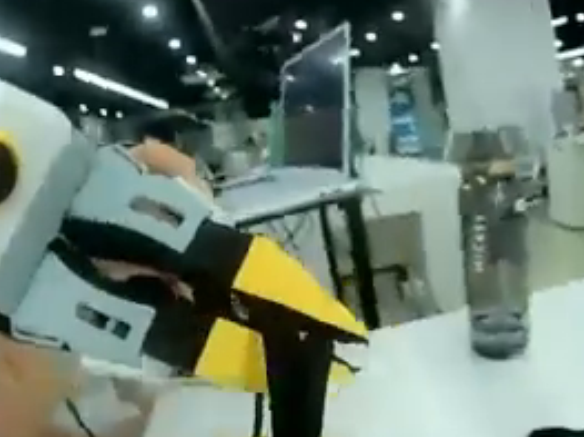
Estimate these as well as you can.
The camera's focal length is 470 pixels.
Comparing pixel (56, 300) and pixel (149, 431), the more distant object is pixel (149, 431).
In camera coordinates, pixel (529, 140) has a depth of 4.26 m.
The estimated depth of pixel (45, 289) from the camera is 0.17 m.
